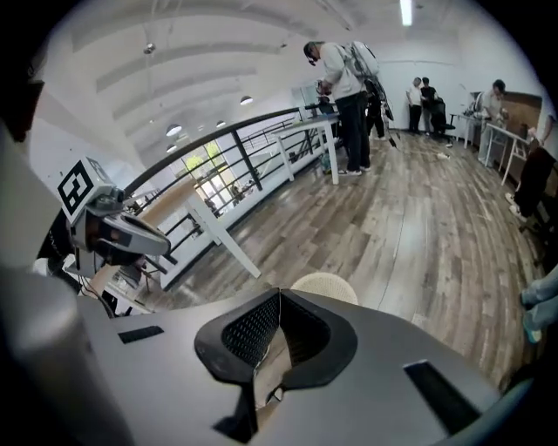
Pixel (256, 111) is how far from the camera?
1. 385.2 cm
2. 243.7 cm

1

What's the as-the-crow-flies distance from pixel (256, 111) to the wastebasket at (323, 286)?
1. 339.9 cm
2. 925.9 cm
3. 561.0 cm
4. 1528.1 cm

3

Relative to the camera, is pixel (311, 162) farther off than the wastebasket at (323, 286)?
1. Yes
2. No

1

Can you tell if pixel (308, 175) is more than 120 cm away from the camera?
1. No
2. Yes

2

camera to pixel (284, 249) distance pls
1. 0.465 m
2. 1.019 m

2

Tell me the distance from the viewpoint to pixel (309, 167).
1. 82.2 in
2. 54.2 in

1

